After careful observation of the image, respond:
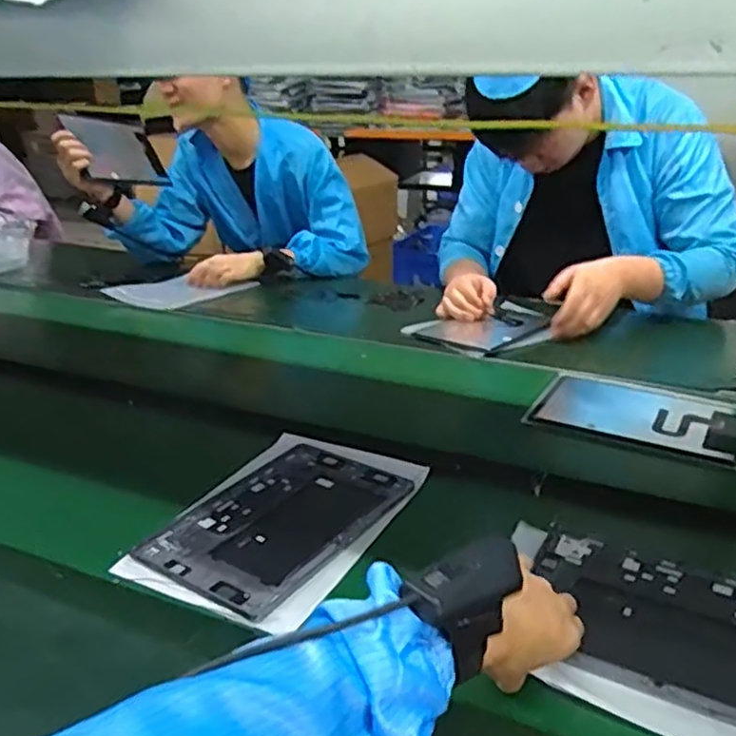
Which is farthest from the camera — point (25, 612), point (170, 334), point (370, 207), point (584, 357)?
point (370, 207)

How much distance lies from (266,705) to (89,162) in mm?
1505

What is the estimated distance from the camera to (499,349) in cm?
113.2

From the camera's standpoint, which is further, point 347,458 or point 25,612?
point 347,458

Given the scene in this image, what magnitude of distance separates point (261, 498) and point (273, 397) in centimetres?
86.5

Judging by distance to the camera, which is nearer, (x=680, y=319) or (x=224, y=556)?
(x=224, y=556)

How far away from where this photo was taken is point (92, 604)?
2.043 feet

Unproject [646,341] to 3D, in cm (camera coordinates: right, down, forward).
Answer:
(52.4, -4.9, 131.3)

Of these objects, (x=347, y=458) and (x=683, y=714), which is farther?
(x=347, y=458)

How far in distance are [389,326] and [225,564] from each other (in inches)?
33.23

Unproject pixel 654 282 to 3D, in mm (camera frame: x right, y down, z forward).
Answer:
(499, -147, 1218)

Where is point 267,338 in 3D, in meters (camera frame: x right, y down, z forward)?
(-0.189, -0.055, 1.355)

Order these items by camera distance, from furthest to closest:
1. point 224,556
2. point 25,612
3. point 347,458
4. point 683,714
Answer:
point 347,458 > point 224,556 > point 25,612 > point 683,714

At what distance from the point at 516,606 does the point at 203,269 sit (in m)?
1.23

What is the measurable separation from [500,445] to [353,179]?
62.49 inches

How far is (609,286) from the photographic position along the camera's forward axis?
3.848ft

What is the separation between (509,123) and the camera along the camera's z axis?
126.4cm

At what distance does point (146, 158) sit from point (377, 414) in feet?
2.71

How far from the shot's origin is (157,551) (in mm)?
677

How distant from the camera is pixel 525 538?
673 mm

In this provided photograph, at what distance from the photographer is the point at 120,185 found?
5.418 feet

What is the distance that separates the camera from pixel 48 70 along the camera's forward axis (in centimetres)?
45.5

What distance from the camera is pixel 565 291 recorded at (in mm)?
1216
